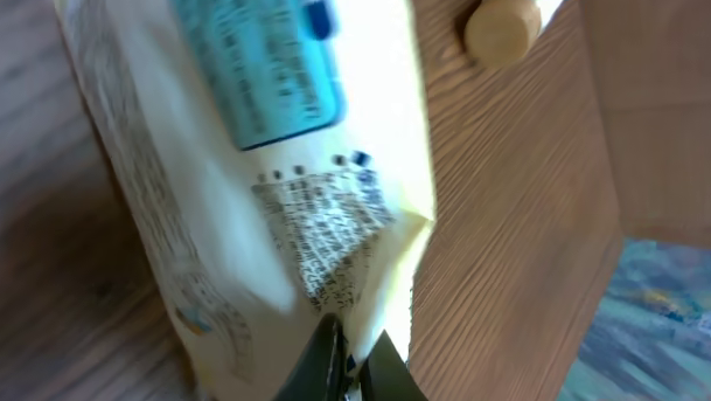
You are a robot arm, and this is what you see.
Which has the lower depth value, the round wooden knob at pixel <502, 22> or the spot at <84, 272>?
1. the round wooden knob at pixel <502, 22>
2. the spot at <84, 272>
2. the spot at <84, 272>
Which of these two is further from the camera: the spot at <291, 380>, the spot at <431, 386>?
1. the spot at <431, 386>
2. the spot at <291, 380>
1. the spot at <431, 386>
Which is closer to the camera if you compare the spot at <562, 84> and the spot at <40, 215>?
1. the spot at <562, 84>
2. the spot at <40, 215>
2. the spot at <40, 215>
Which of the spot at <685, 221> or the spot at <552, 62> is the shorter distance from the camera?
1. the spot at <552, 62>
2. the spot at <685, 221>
1. the spot at <552, 62>
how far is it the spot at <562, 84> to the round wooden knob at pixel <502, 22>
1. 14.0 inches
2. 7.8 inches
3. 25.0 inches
2. 7.8 inches
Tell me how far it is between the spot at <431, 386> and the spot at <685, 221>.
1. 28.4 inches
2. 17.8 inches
2. 17.8 inches
